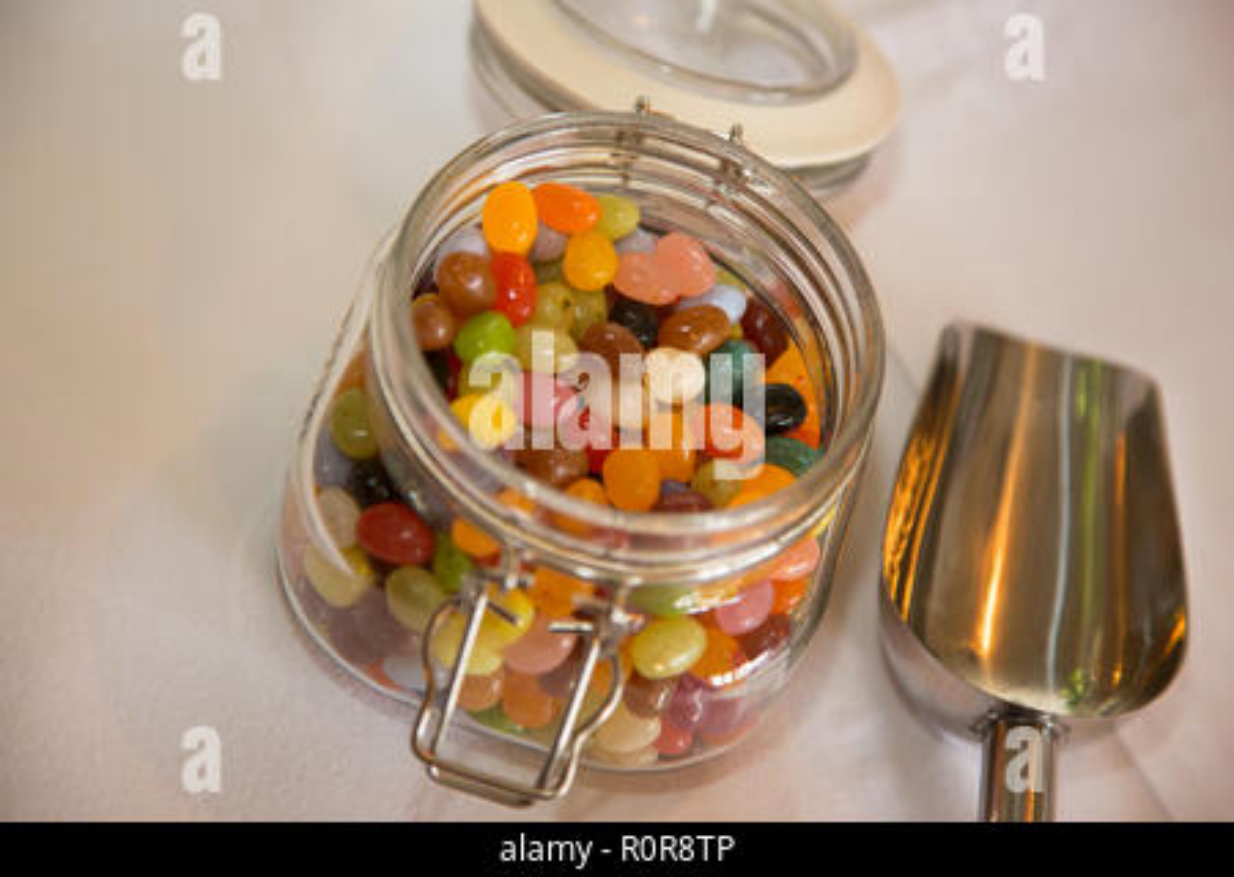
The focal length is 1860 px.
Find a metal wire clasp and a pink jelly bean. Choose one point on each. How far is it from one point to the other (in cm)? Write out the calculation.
Metal wire clasp: pixel (448, 697), depth: about 34.5 cm
Pink jelly bean: pixel (538, 650), depth: about 35.9 cm
Offset in the image plane: about 1.8 cm
Depth offset = 35.9 - 34.5 = 1.4 cm
Total distance = sqrt(offset in the image plane^2 + depth offset^2) = sqrt(1.8^2 + 1.4^2) = 2.3 cm
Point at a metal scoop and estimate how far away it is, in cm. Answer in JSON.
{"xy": [1029, 557], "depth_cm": 43.2}
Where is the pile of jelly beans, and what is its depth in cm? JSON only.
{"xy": [681, 368], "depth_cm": 38.3}
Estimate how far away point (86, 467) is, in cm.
40.7
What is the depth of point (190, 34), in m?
0.48
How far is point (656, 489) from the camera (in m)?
0.37
